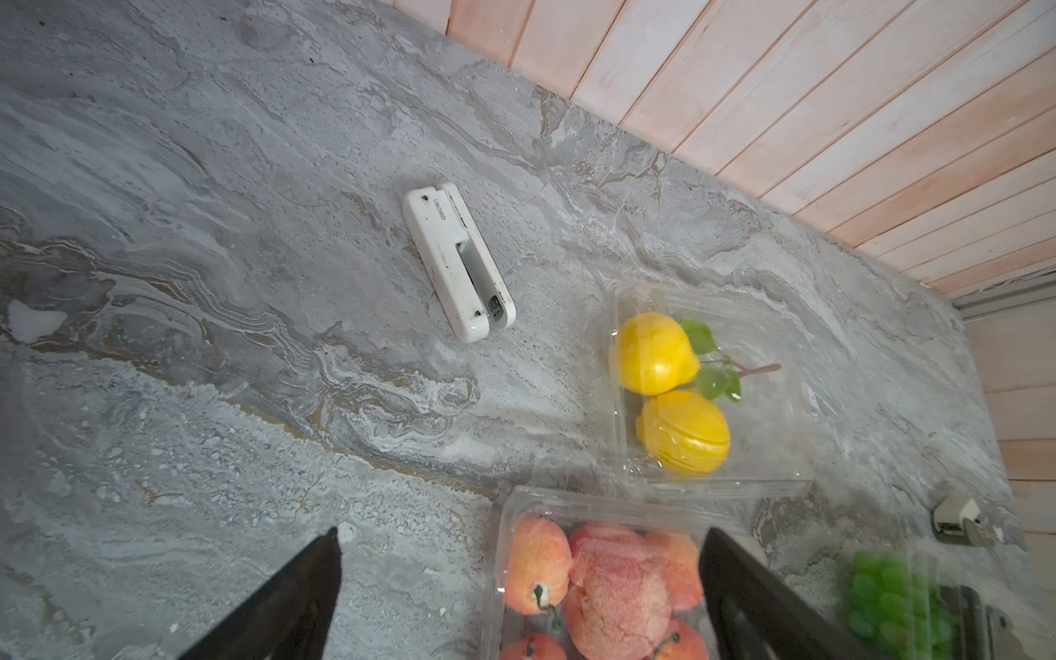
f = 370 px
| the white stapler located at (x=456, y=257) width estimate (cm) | 4 |
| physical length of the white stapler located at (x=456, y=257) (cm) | 10 |
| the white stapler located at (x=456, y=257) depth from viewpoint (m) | 0.25 |
